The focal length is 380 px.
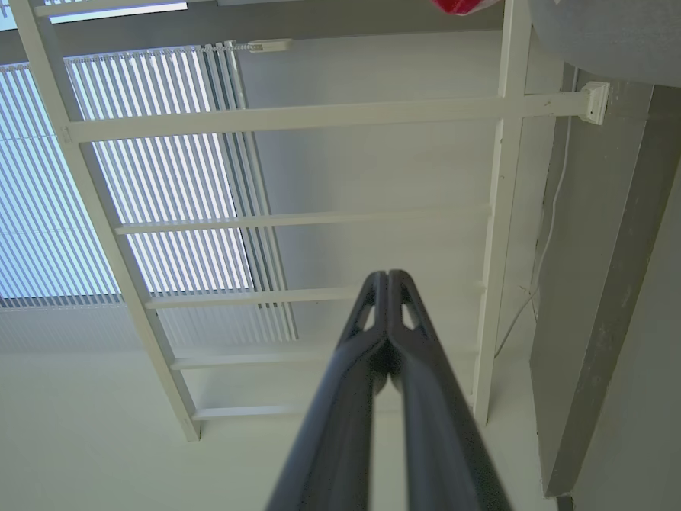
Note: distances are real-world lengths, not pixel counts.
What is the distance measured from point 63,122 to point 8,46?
1.159ft

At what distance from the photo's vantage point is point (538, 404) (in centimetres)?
96.3

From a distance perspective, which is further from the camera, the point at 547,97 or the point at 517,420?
the point at 517,420

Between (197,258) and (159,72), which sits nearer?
(159,72)

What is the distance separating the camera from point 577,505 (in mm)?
900

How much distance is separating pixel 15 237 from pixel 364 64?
43.22 inches

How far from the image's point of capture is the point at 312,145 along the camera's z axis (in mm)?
966

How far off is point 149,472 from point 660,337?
1.320 meters

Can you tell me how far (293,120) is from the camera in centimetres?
70.0

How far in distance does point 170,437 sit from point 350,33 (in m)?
1.201

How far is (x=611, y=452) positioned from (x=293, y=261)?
0.914 m

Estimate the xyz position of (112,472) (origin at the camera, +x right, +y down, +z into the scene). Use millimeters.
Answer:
(-665, 635, 1135)

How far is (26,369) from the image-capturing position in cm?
129.2

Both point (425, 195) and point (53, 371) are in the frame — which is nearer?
point (425, 195)

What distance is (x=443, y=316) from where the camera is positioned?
1.201 m

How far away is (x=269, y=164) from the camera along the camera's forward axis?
993 millimetres

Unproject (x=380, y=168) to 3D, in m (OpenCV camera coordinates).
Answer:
(0.107, -0.230, 0.988)

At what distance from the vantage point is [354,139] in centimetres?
95.5

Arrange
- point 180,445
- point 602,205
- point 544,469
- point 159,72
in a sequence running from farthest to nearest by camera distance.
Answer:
1. point 180,445
2. point 544,469
3. point 159,72
4. point 602,205

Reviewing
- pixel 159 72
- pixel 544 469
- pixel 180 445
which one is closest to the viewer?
pixel 159 72

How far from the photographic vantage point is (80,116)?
746 mm

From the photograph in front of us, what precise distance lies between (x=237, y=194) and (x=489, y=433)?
95.9 centimetres

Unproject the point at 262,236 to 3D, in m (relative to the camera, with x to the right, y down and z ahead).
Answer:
(-0.205, -0.052, 1.019)
